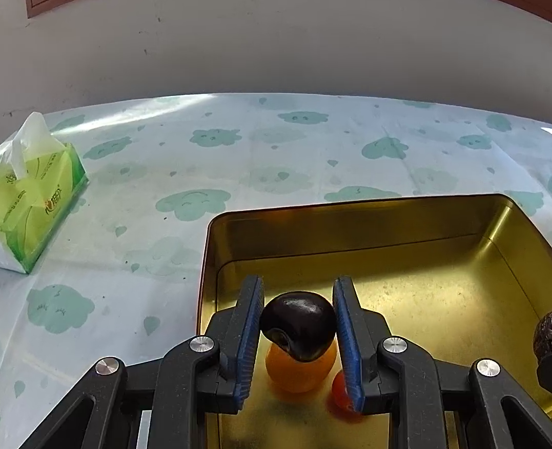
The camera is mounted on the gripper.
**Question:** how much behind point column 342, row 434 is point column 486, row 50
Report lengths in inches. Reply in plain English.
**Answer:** From the camera, point column 486, row 50 is more distant than point column 342, row 434 by 12.4 in.

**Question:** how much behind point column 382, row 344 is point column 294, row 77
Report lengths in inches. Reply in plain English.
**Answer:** From the camera, point column 294, row 77 is more distant than point column 382, row 344 by 18.7 in.

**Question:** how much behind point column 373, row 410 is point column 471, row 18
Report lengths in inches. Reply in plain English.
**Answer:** From the camera, point column 471, row 18 is more distant than point column 373, row 410 by 13.8 in.

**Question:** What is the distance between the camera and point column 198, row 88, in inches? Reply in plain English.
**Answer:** The camera depth at point column 198, row 88 is 22.9 in.

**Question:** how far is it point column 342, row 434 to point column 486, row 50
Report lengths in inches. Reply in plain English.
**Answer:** The vector from point column 342, row 434 to point column 486, row 50 has a length of 26.6 in.

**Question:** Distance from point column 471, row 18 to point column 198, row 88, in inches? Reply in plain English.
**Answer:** A straight line from point column 198, row 88 to point column 471, row 18 would be 22.4 in long.

